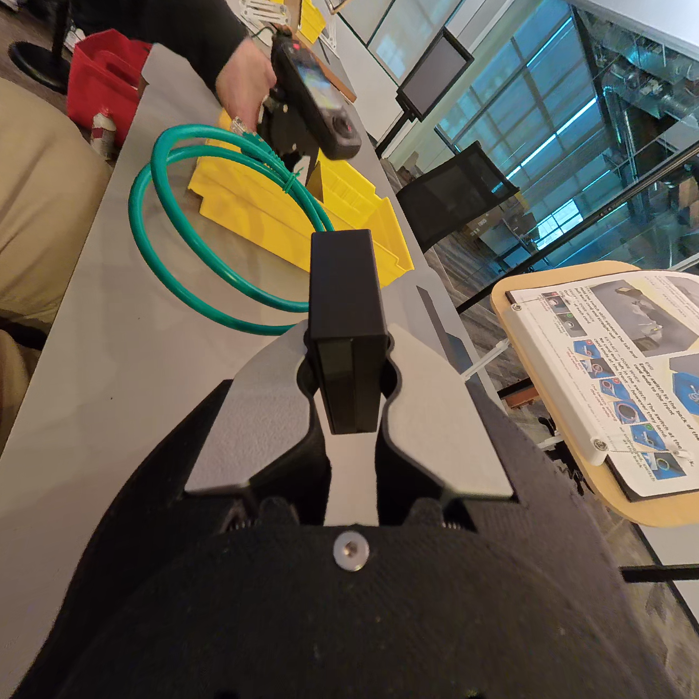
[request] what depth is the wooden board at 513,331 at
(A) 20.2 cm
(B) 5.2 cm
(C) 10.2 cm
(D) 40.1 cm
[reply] (D) 40.1 cm
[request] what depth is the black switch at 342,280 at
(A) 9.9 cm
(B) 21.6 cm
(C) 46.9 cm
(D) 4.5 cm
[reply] (A) 9.9 cm
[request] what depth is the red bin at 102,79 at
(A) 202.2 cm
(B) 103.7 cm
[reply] (B) 103.7 cm
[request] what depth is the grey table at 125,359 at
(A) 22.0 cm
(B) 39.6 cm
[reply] (A) 22.0 cm
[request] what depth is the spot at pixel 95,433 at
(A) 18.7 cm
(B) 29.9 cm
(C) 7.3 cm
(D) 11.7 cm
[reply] (A) 18.7 cm
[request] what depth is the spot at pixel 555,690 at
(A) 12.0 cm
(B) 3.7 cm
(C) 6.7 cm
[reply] (B) 3.7 cm
